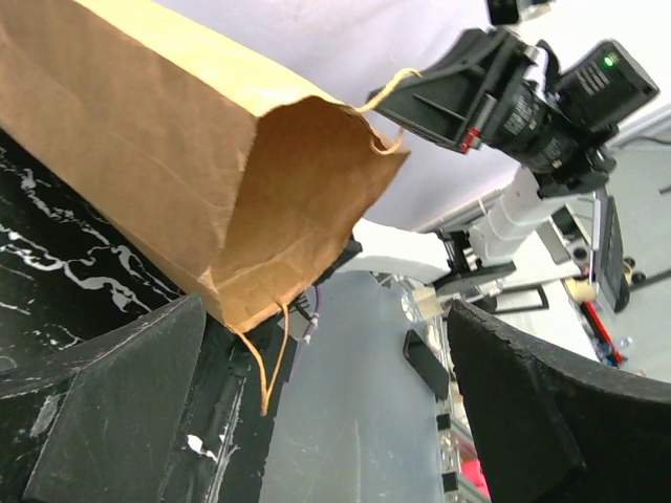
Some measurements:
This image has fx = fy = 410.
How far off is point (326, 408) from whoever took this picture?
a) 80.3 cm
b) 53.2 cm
b

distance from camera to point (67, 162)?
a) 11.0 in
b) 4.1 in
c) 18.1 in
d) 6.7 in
a

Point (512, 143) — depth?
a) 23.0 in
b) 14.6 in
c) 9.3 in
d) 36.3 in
b

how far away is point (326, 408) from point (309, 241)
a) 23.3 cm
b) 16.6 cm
a

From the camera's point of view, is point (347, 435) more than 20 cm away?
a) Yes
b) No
a

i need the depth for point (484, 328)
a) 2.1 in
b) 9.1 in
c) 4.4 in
c

